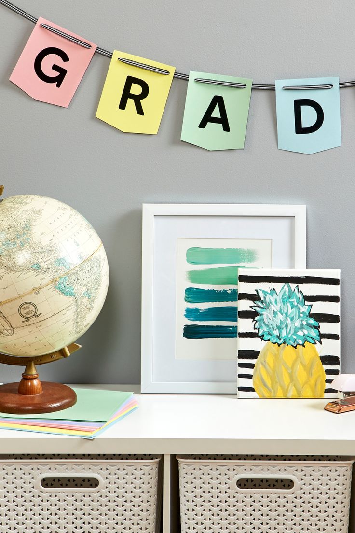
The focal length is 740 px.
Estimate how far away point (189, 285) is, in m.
1.492
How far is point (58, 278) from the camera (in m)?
1.266
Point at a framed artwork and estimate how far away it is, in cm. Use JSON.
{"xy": [205, 287], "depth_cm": 149.0}
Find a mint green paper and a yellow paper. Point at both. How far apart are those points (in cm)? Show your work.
Mint green paper: pixel (201, 105), depth ~ 148.7 cm
Yellow paper: pixel (140, 92), depth ~ 148.6 cm
Difference in the image plane ~ 12.6 cm
Depth difference = 148.7 - 148.6 = 0.1 cm
Total distance = sqrt(difference in the image plane**2 + depth difference**2) = sqrt(12.6**2 + 0.1**2) = 12.6 cm
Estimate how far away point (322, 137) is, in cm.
149.2
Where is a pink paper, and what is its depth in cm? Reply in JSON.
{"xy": [52, 65], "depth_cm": 147.7}
